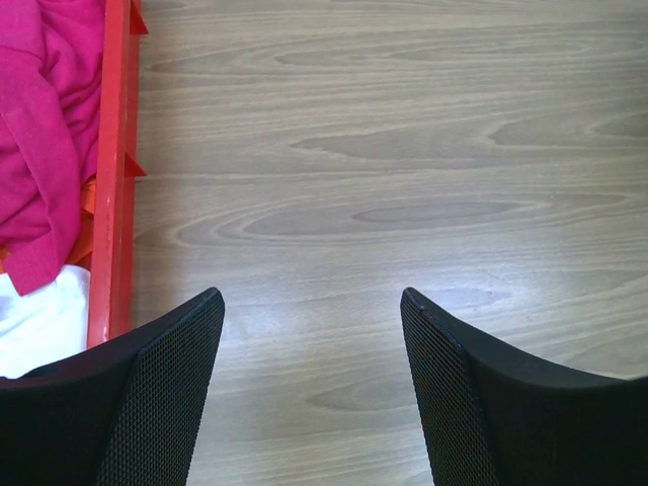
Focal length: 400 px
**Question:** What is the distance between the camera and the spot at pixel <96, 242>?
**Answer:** About 25.2 centimeters.

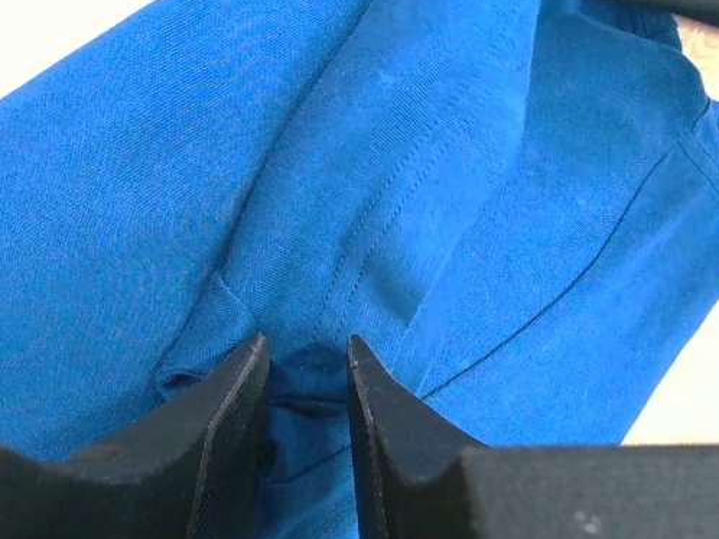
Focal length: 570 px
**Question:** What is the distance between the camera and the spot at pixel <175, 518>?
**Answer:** About 6.4 centimeters.

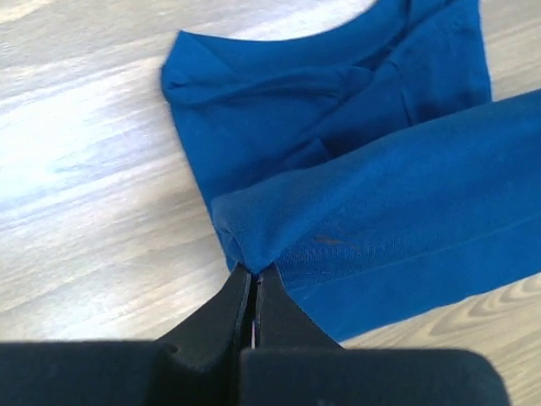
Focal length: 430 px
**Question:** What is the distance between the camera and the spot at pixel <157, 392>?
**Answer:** About 3.9 centimeters.

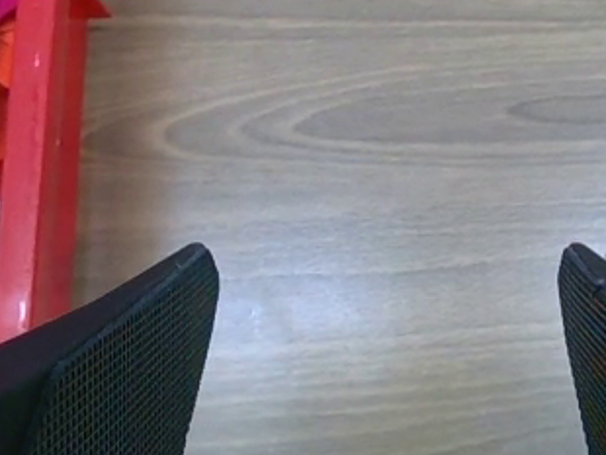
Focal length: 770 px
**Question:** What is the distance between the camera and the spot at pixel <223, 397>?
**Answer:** About 32.4 centimeters.

